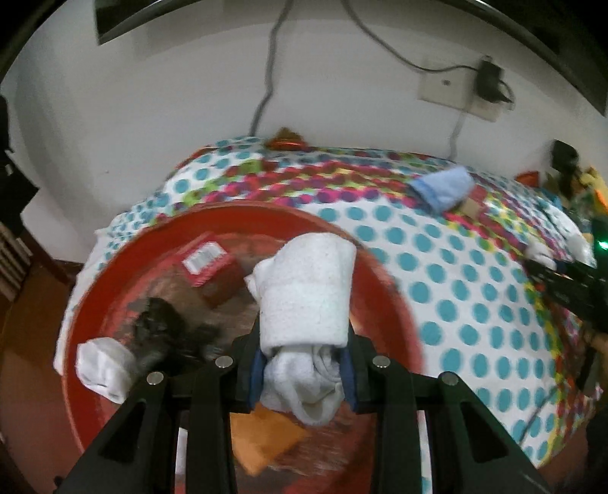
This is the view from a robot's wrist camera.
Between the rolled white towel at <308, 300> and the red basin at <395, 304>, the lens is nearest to the rolled white towel.
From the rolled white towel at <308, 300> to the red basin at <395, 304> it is 4 inches.
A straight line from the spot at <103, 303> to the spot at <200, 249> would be 6 inches long.
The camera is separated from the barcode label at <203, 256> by 7 inches.
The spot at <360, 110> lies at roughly 13 inches from the camera.
